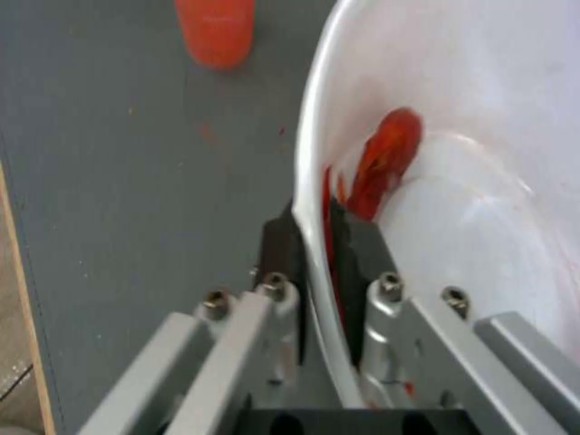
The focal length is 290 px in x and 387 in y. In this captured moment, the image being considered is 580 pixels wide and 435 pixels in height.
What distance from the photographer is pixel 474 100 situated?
0.179m

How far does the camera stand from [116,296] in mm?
162

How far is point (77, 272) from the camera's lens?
164mm

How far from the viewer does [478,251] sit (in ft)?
0.588

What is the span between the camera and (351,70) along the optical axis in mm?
146

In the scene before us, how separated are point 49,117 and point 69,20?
71 millimetres

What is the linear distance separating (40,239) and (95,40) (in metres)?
0.122

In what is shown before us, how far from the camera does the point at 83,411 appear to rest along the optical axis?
5.66 inches

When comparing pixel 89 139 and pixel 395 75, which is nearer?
pixel 395 75

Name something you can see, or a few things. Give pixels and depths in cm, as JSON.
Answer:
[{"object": "red drink cup", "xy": [215, 24], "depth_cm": 20.2}, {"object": "wide white bowl", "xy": [460, 182], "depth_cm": 18.7}]

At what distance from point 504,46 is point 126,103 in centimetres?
23.9

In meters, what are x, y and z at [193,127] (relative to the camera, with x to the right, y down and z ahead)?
(-0.068, -0.047, 0.204)

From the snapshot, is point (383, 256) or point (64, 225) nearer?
point (383, 256)

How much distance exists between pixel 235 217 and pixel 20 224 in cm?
12.4

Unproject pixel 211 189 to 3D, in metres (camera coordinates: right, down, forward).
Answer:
(-0.052, -0.014, 0.190)

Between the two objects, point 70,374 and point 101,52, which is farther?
point 101,52

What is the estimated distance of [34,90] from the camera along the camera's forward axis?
20.1 cm

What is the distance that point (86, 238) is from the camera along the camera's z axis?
0.171 m
